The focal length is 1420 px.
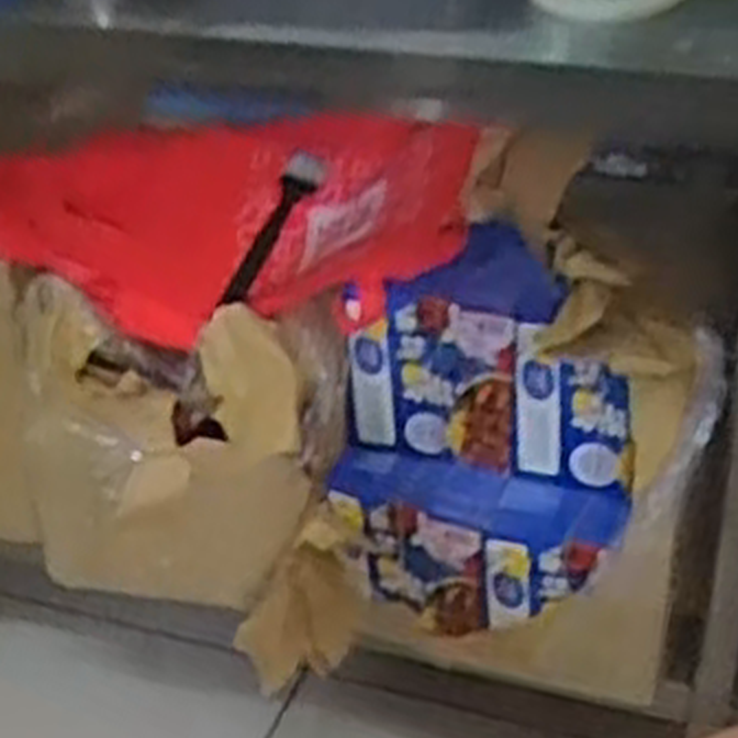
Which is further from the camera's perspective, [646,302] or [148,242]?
[148,242]

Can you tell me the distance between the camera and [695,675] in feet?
4.466

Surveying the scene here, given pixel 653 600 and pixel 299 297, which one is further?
pixel 299 297

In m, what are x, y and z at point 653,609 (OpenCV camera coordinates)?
(0.252, 0.215, 1.292)

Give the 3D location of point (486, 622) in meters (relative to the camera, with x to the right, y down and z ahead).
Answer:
(0.110, 0.239, 1.348)

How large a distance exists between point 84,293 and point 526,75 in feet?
1.742

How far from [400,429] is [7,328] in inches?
16.24

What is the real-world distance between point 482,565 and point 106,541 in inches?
15.08

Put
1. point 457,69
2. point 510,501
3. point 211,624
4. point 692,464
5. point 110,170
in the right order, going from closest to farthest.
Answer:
point 457,69, point 692,464, point 510,501, point 110,170, point 211,624

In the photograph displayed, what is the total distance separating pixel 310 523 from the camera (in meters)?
1.368

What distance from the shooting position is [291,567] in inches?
53.61

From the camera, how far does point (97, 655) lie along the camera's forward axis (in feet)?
5.379

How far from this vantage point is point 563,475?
133.3 cm

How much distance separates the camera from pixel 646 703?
138.2cm

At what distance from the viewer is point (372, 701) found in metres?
1.635

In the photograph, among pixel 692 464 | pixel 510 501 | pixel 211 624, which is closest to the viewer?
pixel 692 464

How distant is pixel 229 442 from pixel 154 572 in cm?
18.0

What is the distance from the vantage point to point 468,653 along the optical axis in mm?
1374

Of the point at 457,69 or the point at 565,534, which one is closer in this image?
the point at 457,69

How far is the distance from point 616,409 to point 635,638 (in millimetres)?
222

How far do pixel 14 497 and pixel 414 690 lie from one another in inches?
19.99

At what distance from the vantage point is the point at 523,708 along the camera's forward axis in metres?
1.639

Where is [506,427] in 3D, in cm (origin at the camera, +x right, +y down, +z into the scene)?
(12.7, 5.5, 134.6)
